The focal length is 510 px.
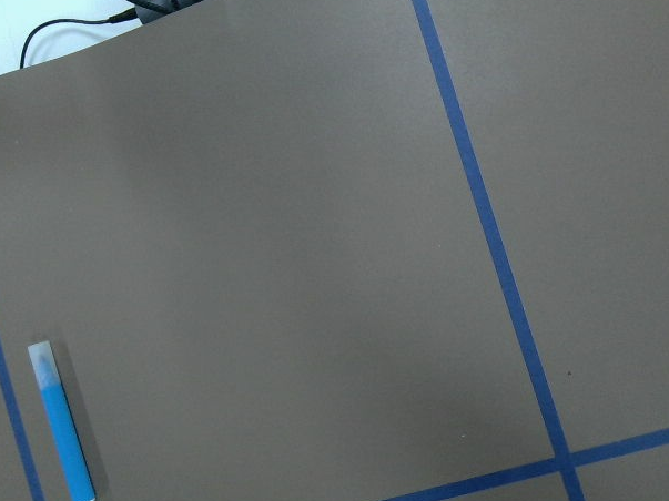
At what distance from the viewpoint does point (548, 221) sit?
0.356 m

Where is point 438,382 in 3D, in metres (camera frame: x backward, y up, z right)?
(-0.365, -0.095, 0.075)

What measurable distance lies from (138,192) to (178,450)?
0.202 meters

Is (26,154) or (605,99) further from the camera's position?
(26,154)

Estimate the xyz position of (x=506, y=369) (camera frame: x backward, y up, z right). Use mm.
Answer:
(-358, -84, 121)

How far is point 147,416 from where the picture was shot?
1.309ft

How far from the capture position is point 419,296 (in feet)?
1.209

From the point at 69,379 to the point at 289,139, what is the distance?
0.257 metres

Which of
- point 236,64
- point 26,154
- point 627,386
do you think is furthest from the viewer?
point 26,154

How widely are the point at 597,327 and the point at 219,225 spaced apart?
282 millimetres

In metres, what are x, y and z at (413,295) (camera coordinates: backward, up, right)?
(-0.369, -0.032, 0.057)

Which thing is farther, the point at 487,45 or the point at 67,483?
the point at 67,483

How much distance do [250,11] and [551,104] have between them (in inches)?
9.23

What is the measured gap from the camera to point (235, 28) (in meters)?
0.393

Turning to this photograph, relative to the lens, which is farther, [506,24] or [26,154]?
[26,154]

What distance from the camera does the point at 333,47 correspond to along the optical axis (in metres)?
0.382

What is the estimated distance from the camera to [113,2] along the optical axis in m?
0.523

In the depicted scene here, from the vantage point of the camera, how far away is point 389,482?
36.9 centimetres

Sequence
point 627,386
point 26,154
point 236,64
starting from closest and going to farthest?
point 627,386
point 236,64
point 26,154

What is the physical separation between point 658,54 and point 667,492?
0.298m

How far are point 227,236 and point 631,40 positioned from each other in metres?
0.320

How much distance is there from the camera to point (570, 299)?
13.87 inches

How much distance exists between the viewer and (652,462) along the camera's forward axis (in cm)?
34.2
